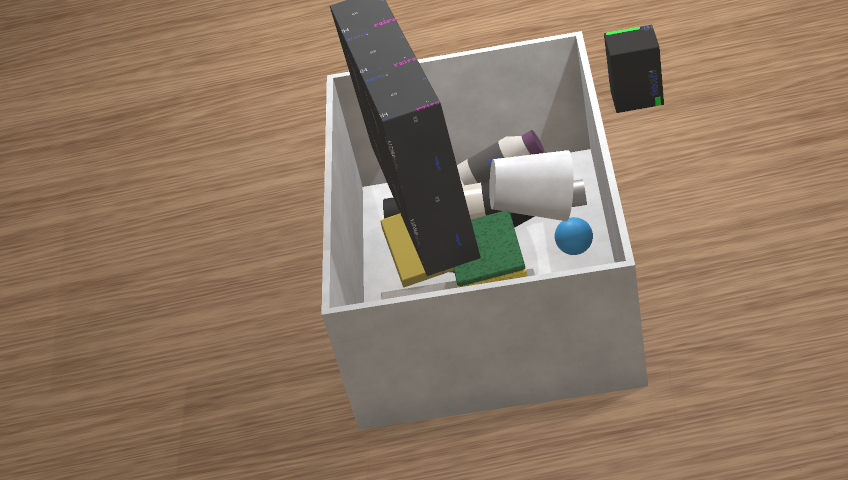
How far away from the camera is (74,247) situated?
1747 millimetres

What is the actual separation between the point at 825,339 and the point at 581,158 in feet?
1.333

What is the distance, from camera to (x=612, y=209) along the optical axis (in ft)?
4.600

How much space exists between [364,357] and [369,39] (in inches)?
12.84

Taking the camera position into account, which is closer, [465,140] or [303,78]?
[465,140]

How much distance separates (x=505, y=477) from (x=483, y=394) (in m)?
0.093

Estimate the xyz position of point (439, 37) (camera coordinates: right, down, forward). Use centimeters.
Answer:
(2.2, -28.4, 195.2)

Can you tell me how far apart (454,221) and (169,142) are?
0.640 m

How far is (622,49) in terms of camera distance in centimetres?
169.8

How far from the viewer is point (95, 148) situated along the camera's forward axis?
6.236 feet

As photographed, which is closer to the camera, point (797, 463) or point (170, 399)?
point (797, 463)

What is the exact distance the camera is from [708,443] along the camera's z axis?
1.343m

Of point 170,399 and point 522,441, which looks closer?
point 522,441

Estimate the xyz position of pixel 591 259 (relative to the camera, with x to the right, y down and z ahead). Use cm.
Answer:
(18.8, 2.2, 155.8)

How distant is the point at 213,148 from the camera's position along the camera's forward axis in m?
1.851

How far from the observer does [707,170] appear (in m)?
1.640

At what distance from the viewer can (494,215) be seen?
1.465m
